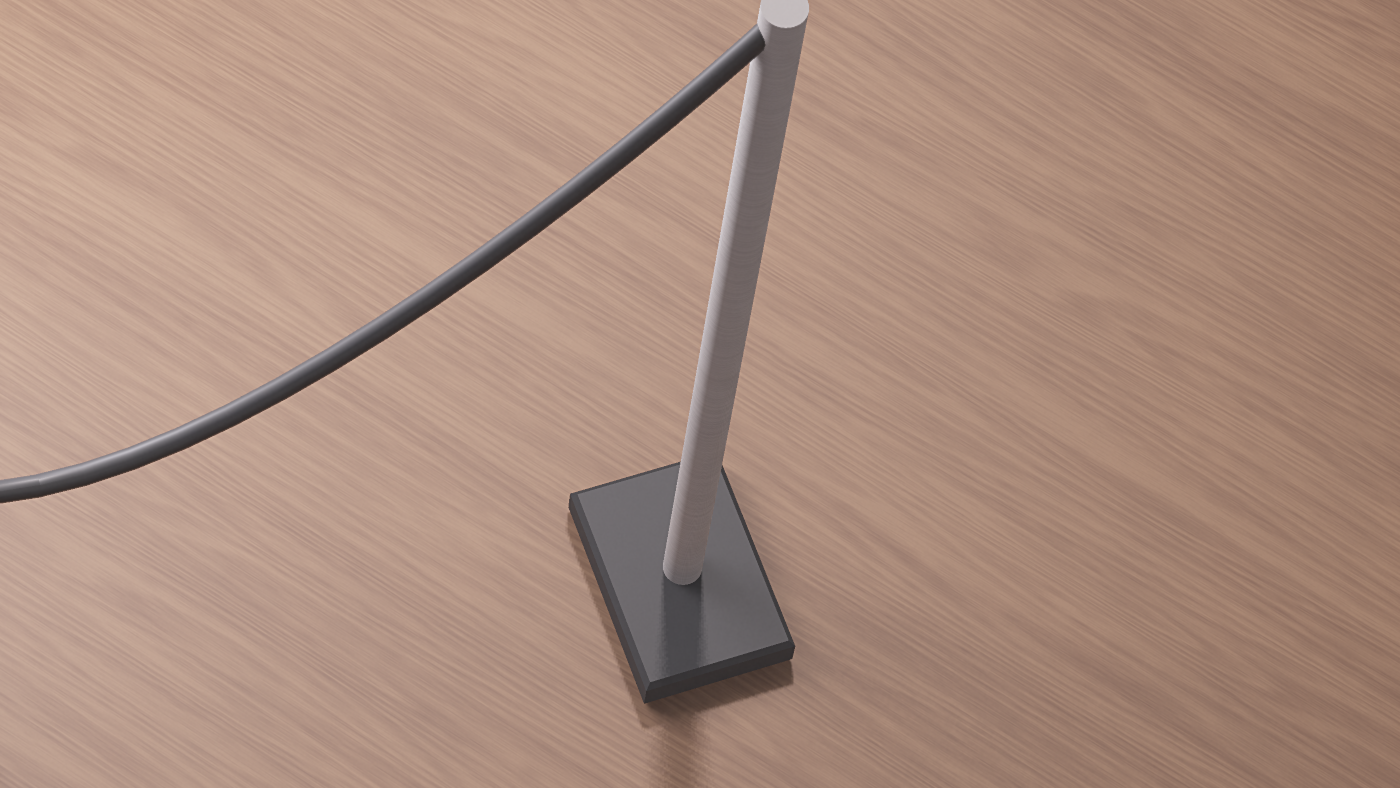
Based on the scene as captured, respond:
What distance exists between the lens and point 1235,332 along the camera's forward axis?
5.754ft

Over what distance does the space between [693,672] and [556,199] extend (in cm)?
30.4

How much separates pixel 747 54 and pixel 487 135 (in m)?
0.420

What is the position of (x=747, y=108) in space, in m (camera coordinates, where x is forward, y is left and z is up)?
(1.389, -0.014, 0.083)

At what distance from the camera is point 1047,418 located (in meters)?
1.731

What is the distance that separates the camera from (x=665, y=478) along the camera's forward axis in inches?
66.55

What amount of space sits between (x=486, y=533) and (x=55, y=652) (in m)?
0.158

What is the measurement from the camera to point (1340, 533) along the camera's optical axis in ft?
5.640

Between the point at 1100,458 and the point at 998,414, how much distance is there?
40 mm

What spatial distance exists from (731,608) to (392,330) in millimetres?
278

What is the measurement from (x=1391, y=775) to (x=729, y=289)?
1.142ft

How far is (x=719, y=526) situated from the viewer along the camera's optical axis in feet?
5.523

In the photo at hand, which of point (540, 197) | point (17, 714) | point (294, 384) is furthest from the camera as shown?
point (540, 197)

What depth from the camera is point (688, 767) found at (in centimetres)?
165.6

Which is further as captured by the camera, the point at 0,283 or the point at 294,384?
the point at 0,283

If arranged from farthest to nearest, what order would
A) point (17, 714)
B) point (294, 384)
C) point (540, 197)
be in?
point (540, 197) → point (17, 714) → point (294, 384)

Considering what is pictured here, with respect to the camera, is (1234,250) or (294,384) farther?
(1234,250)

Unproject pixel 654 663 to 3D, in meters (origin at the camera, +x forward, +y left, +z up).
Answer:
(1.657, 0.016, -0.094)

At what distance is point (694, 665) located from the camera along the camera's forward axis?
5.439 ft

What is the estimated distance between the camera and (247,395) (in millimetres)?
1444

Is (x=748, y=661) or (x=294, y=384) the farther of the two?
(x=748, y=661)

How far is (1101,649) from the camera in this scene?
1690mm

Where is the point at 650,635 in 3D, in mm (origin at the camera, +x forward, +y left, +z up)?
(1662, 17, -84)
